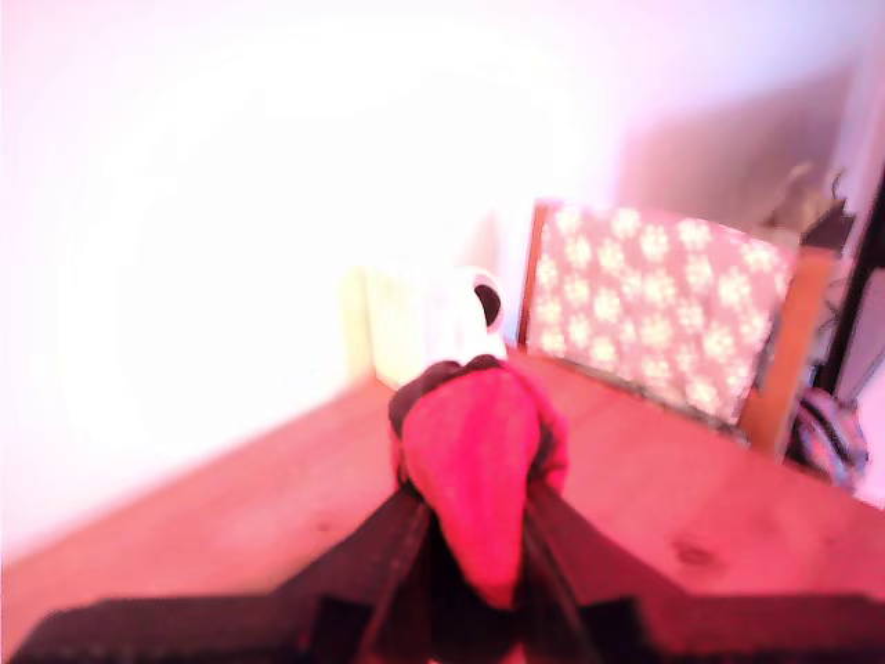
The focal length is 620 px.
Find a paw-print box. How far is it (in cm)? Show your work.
Position in the image: (657, 306)
Opposite edges: (530, 259), (765, 341)
Size in pixels = sqrt((765 - 530)^2 + (341 - 259)^2) = 249 px
Actual size ≈ 25.6 cm
Depth = focal length * actual size / size in pixels = 620 * 25.6 / 249 = 63.7 cm
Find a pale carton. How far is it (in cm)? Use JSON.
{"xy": [390, 325], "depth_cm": 66.7}
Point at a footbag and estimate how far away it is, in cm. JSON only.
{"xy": [470, 464], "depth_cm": 10.1}
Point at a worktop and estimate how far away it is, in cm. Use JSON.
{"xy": [250, 500], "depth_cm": 56.5}
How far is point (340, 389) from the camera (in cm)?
70.1
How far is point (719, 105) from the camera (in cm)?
105.0
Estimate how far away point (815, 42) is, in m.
1.21
